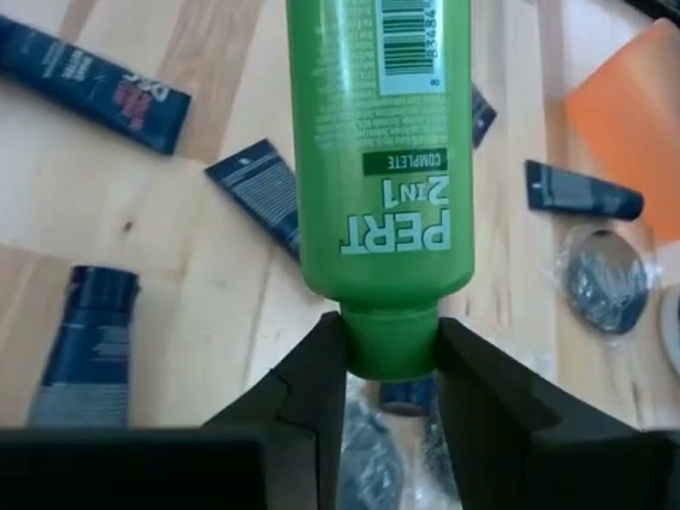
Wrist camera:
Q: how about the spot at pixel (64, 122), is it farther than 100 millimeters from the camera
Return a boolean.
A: True
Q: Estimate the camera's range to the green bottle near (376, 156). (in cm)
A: 8.8 centimeters
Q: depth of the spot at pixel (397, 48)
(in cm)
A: 8.5 centimeters
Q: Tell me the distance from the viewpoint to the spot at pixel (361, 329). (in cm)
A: 9.7 centimeters
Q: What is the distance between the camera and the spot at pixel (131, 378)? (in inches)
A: 8.5 inches
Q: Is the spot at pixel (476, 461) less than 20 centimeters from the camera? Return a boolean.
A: True
